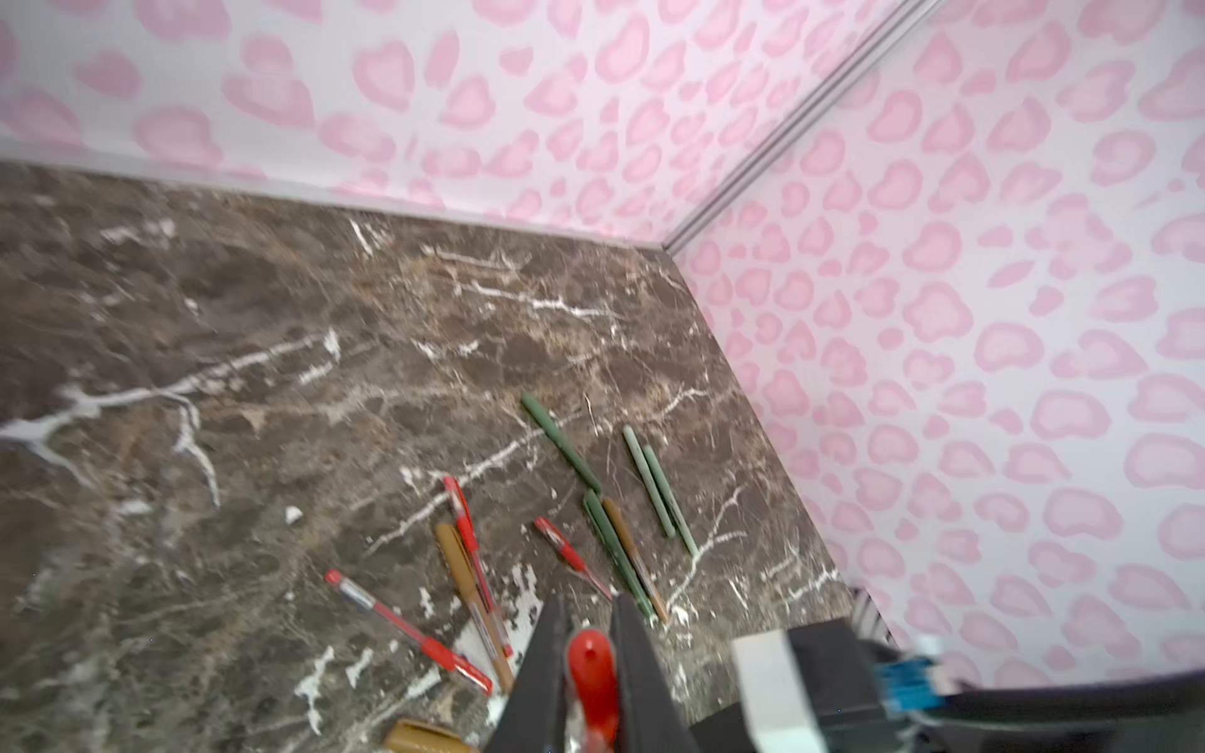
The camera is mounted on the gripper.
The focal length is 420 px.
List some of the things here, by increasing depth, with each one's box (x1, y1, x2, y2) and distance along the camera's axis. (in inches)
- brown pen: [436, 523, 514, 694], 13.9 in
- green pen: [583, 490, 655, 617], 18.1 in

